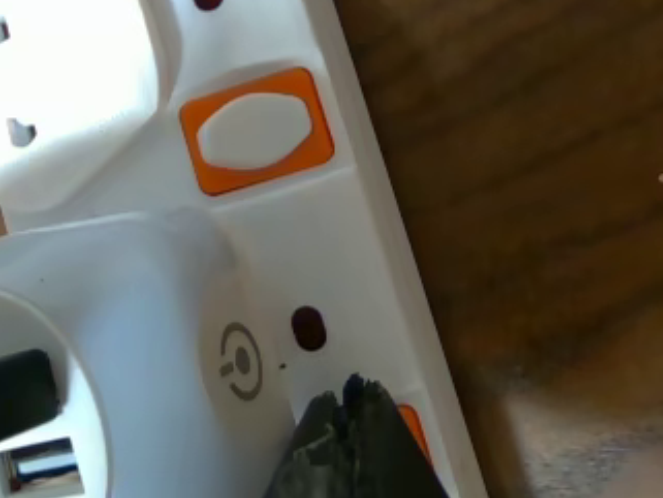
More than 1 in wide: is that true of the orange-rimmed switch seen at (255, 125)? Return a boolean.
false
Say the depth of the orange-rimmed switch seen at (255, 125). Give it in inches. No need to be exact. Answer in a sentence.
The camera is 4 in from the orange-rimmed switch seen at (255, 125).
